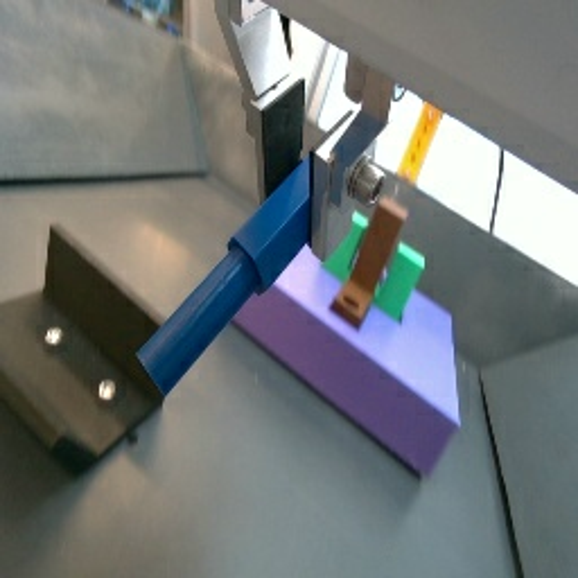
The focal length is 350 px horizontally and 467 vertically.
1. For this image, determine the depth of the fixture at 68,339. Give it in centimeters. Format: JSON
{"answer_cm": 24.7}
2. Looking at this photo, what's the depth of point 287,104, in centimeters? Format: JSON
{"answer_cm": 12.7}
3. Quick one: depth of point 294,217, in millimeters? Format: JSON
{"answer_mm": 127}
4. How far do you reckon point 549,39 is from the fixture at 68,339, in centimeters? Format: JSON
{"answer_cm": 27.8}
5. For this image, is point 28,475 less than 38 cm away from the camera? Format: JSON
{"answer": true}
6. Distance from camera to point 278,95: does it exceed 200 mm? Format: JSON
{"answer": false}
